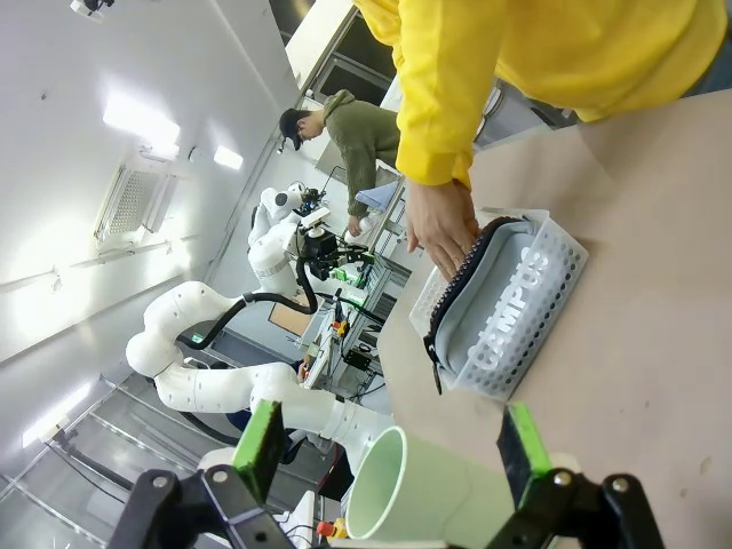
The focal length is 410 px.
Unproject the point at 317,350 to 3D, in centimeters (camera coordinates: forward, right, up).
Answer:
(268.3, -32.4, -44.7)

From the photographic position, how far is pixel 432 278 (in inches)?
26.76

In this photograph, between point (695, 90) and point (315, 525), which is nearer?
point (695, 90)

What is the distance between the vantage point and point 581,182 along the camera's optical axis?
1.598ft

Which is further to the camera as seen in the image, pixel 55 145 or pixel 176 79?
pixel 176 79

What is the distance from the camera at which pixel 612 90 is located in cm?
42.0

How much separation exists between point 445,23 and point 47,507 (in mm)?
3457

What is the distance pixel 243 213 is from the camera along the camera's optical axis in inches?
206.58

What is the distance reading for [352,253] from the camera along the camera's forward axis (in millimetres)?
990

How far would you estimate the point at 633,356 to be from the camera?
0.950 ft

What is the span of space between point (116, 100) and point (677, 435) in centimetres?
266.3

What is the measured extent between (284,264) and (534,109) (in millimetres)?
1842

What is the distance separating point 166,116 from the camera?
2554 mm

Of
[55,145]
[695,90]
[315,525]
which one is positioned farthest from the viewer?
[55,145]

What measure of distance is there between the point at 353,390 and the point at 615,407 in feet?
7.819

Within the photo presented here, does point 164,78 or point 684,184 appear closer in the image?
point 684,184

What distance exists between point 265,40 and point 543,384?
3.930 meters

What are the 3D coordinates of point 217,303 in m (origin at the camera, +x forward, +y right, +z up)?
(1.036, -0.389, -0.056)

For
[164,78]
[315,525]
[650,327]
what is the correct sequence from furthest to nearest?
[164,78], [315,525], [650,327]

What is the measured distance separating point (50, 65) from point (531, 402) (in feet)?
7.174

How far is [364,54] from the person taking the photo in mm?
5041

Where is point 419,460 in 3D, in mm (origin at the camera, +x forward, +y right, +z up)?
(245, 33, -112)

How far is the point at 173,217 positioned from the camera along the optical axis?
3.497m
